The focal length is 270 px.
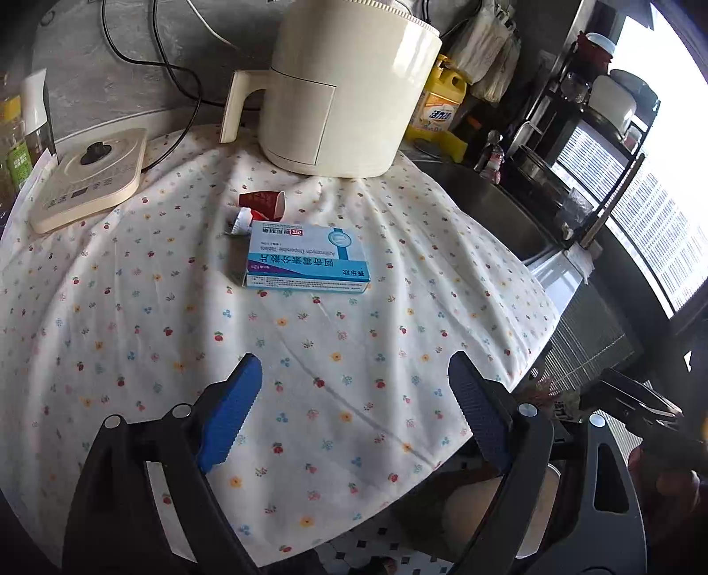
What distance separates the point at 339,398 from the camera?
180 millimetres

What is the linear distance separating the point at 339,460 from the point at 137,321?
183 mm

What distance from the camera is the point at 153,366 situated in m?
0.149

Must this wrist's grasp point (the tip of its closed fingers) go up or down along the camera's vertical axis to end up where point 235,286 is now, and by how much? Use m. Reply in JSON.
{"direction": "up", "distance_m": 0.032}

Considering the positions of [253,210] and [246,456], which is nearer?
[246,456]

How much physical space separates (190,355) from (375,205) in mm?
281

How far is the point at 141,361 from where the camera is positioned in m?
0.147

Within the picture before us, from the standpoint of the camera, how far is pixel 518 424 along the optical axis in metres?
0.065

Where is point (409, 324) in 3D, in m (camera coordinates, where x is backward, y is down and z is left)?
(-0.241, 0.037, -0.051)

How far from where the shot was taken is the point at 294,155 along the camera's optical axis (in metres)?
0.314

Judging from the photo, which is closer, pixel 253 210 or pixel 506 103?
pixel 253 210

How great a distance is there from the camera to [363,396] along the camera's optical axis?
7.32 inches

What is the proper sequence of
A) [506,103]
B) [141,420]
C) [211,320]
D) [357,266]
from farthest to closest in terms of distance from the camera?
[506,103] > [357,266] > [211,320] > [141,420]

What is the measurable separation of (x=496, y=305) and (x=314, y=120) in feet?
0.997

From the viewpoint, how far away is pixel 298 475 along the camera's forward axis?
13.8 cm

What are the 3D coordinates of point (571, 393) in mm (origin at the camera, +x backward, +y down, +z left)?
(-683, 398, -787)

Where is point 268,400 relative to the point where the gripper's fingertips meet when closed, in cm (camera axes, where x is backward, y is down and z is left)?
(-3.5, 4.4, 5.7)

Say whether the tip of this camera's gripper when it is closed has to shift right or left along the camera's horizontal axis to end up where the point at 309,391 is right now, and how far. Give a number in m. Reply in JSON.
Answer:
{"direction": "left", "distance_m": 0.031}

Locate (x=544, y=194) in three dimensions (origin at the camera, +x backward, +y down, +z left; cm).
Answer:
(-54.4, -22.8, -49.1)

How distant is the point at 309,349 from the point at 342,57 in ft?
0.981

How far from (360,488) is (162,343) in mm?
173

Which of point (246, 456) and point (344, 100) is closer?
point (246, 456)

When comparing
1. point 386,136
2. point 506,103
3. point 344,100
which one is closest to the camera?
point 344,100

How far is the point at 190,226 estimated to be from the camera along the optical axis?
237 mm

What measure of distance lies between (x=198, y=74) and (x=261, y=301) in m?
0.428

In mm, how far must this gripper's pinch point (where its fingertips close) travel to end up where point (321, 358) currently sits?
74

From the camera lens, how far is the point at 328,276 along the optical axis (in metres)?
0.221
